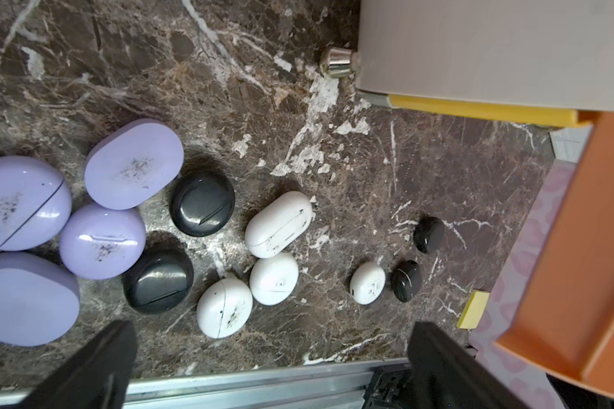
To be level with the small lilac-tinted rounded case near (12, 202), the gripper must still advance 3 inches.
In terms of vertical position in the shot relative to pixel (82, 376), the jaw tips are further up.
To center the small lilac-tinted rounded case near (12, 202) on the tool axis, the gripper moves 5 inches left and 0 inches up.
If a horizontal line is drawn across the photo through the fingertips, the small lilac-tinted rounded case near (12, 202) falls above it.
